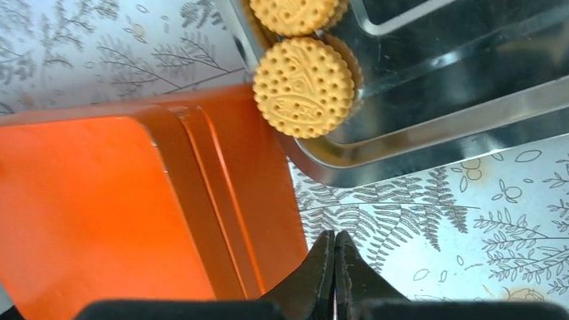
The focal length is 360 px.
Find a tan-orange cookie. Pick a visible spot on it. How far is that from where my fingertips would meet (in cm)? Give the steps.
Where the fingertips would meet: pixel (335, 238), depth ≈ 14.9 cm
Tan-orange cookie: pixel (303, 84), depth ≈ 17.1 cm
Ahead = object depth - fingertip depth = 17.1 - 14.9 = 2.2 cm
Right of the fingertips ≈ -1.5 cm
Down from the fingertips ≈ -7.1 cm
Straight-line distance = √(ahead² + right² + down²) = √(2.2² + (-1.5)² + (-7.1)²) = 7.6 cm
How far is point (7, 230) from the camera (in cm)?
25.7
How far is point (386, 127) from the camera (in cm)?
18.0
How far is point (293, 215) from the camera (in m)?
0.23
